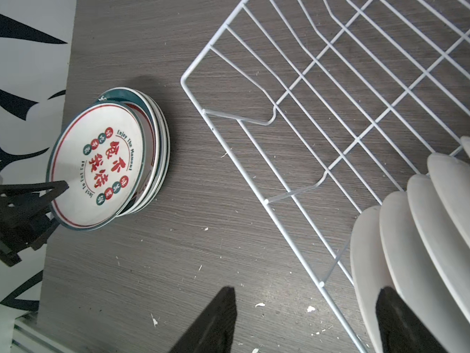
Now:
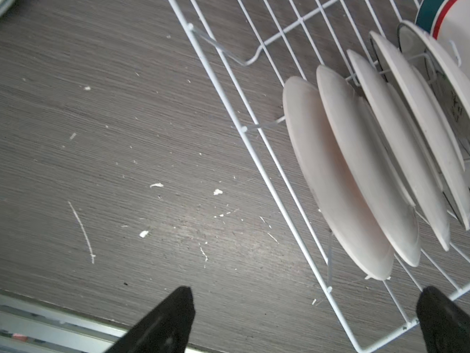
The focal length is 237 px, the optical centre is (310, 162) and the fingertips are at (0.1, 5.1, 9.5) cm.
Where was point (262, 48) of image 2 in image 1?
[327, 172]
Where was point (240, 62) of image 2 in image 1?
[311, 184]
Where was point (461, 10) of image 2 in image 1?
out of view
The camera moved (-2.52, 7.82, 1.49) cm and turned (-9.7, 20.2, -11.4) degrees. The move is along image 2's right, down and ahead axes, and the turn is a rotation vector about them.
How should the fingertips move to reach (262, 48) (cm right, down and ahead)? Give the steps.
Match in image 1: (327, 172)
Lens distortion: small, but non-square pixels can throw off triangulation
Estimated depth ≈ 28.4 cm
Right of the camera ≈ -5.8 cm
Down from the camera ≈ -12.8 cm
From the fingertips = (right, down, depth) − fingertips = (-5.8, -12.8, 28.4) − (0.1, 5.1, 9.5) = (-5.9, -17.9, 18.9) cm
Between the fingers? no
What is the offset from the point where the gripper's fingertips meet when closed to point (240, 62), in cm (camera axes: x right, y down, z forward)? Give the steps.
Match in image 1: (311, 184)
Lens distortion: small, but non-square pixels can throw off triangulation
Estimated depth ≈ 28.0 cm
Right of the camera ≈ -8.2 cm
Down from the camera ≈ -11.0 cm
From the fingertips = (right, down, depth) − fingertips = (-8.2, -11.0, 28.0) − (0.1, 5.1, 9.5) = (-8.3, -16.1, 18.5) cm
Between the fingers? no
